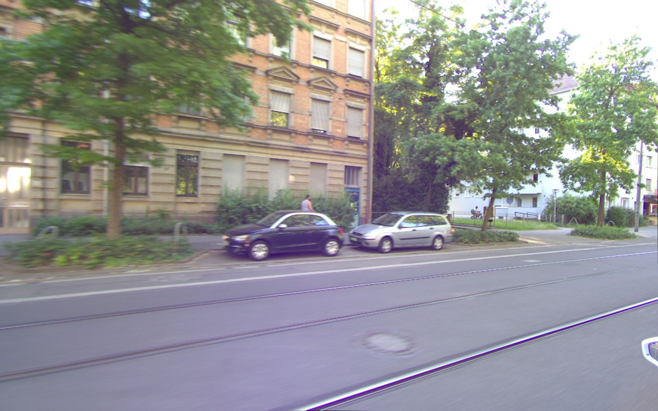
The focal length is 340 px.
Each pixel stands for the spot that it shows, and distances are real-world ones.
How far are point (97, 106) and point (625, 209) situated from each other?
47.0 meters

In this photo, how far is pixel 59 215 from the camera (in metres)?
12.3

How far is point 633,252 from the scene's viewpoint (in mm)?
12388

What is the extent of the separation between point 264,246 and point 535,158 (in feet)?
45.4

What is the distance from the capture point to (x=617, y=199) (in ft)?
130

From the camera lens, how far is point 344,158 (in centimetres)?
1934

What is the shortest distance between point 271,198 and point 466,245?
29.4 ft

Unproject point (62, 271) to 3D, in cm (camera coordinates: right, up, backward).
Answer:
(-595, -136, -747)

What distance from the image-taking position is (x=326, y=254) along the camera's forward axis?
1095 cm

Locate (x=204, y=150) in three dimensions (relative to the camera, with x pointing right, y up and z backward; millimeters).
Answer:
(-5779, 2496, -15337)

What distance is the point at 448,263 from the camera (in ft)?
29.5

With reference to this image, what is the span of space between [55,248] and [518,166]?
1931 centimetres

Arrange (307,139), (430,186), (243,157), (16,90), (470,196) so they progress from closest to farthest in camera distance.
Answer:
(16,90) < (243,157) < (307,139) < (430,186) < (470,196)

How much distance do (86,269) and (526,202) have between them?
45563 millimetres

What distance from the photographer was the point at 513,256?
1089cm

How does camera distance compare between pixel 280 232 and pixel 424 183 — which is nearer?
pixel 280 232

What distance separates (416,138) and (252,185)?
27.8 feet

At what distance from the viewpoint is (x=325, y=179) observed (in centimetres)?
1879

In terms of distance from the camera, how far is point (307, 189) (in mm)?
16928

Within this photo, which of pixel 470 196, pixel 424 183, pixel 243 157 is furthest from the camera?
pixel 470 196

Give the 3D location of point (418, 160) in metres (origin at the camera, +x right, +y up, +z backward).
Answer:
(5.63, 2.96, -21.95)

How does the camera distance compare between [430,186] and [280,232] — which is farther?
[430,186]

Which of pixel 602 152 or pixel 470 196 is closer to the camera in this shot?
pixel 602 152
